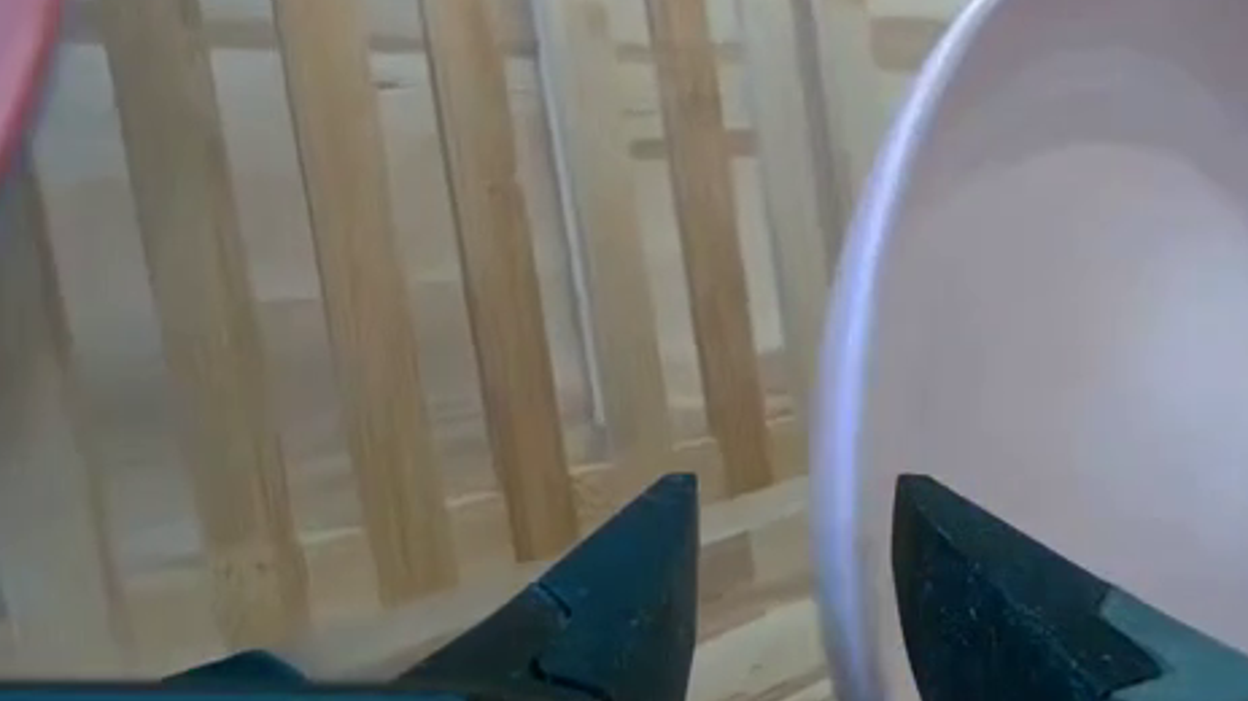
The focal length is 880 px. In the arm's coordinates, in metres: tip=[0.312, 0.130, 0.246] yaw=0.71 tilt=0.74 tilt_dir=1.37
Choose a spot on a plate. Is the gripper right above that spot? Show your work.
Plate: at (1163, 338)
Where the gripper would land: (522, 483)
Offset right in the picture ≈ 0.104 m
Offset up in the picture ≈ 0.029 m
Picture right, in the arm's axes = (cos(yaw), sin(yaw)) = (cos(0.71), sin(0.71)) = (0.758, 0.652)
Picture up, in the arm's axes = (-sin(yaw), cos(yaw)) = (-0.652, 0.758)
Move = offset right × picture right + offset up × picture up = 0.104 × (0.758, 0.652) + 0.029 × (-0.652, 0.758) = (0.060, 0.090) m
Goal = tip + move = (0.312, 0.130) + (0.060, 0.090) = (0.372, 0.220) m
Length of the move = √(0.060² + 0.090²) = 0.108 m
Lined up (within 0.02 m)? 0.108 ≥ 0.02, so no
